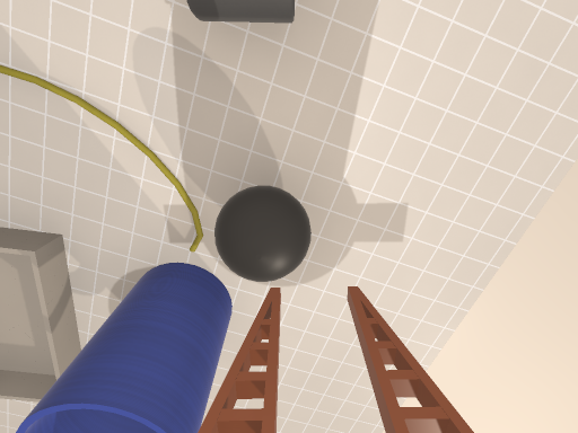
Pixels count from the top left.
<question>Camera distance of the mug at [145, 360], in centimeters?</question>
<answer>13.5 cm.</answer>
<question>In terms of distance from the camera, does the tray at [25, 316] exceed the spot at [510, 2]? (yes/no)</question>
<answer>Yes.</answer>
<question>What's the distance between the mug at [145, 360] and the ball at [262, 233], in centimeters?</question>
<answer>7.6 cm.</answer>
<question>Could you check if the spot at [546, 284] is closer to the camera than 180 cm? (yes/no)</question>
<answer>Yes.</answer>
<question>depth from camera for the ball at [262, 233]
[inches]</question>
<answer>5.6 in.</answer>
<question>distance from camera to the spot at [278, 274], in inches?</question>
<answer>6.1 in.</answer>
